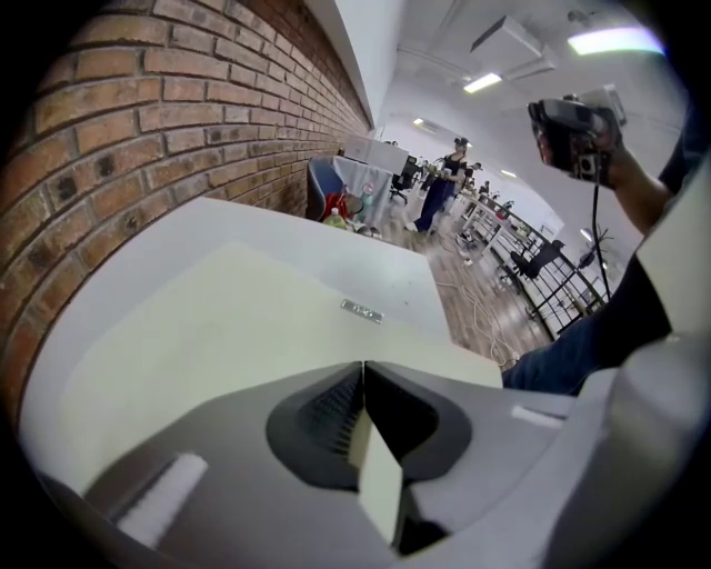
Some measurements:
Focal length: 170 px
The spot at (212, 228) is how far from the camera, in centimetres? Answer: 24.5 cm
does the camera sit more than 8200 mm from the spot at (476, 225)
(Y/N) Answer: N
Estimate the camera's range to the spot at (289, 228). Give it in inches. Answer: 11.9 in
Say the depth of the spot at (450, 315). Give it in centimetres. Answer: 145.0 cm
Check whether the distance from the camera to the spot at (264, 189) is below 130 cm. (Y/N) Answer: Y
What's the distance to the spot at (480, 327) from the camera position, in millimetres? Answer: 1433 mm
